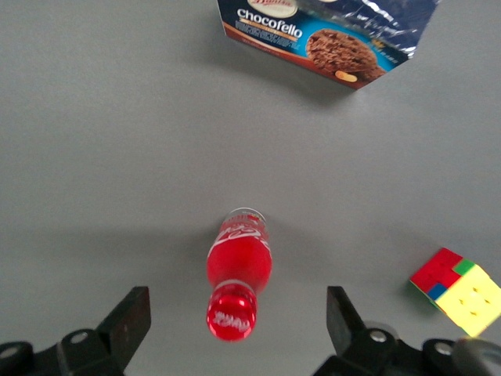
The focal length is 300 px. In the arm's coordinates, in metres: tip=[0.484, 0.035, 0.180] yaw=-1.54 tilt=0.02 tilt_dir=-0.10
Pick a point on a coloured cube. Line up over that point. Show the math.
Coloured cube: at (458, 291)
Spot straight below the gripper: (240, 258)
Offset right in the image ≈ 0.213 m
Offset up in the image ≈ -0.071 m
Image right, in the arm's axes = (cos(yaw), sin(yaw)) = (cos(-1.54), sin(-1.54)) = (0.031, -1.000)
Image up, in the arm's axes = (-sin(yaw), cos(yaw)) = (1.000, 0.031)
Move = offset right * image right + offset up * image up = 0.213 * (0.031, -1.000) + (-0.071) * (1.000, 0.031) = (-0.064, -0.215) m
New position = tip + move = (0.484, 0.035) + (-0.064, -0.215) = (0.420, -0.180) m
Length of the move = sqrt((-0.064)^2 + (-0.215)^2) = 0.224 m
Lined up to begin with (within 0.02 m)? 0.224 >= 0.02, so no
